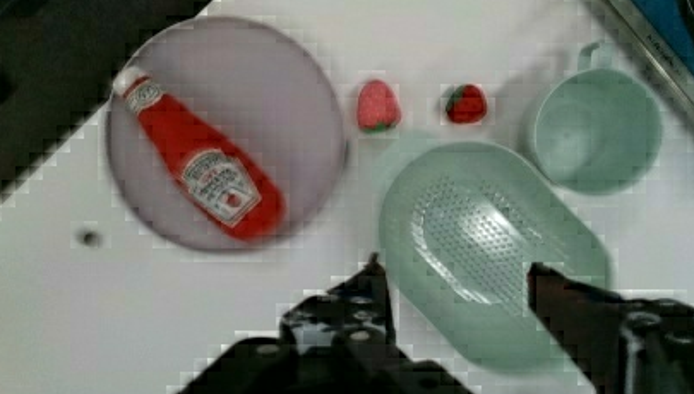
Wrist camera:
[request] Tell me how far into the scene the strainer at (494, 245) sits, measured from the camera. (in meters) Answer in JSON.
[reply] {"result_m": 0.571}
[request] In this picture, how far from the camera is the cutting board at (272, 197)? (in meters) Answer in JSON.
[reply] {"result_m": null}
